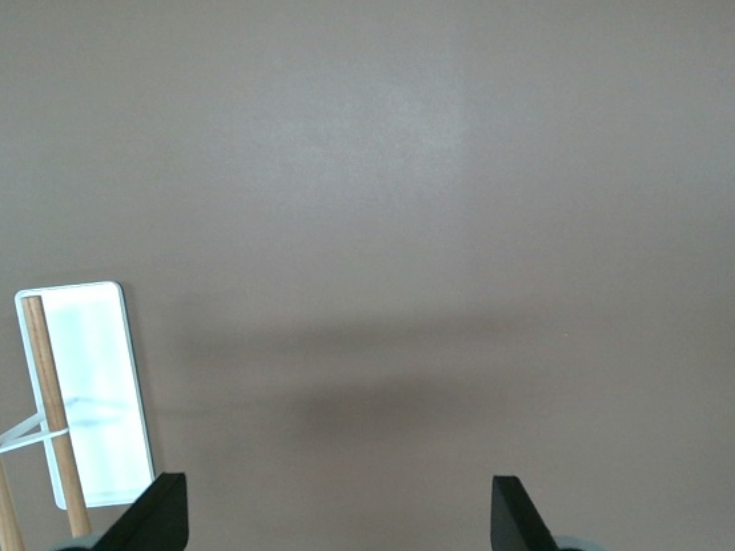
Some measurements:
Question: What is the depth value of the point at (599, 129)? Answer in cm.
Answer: The point at (599, 129) lies at roughly 50.8 centimeters from the camera.

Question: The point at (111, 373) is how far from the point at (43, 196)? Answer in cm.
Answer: The Euclidean distance from the point at (43, 196) to the point at (111, 373) measures 19.0 centimeters.

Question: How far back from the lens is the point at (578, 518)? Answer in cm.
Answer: The distance from the camera to the point at (578, 518) is 55.4 centimeters.

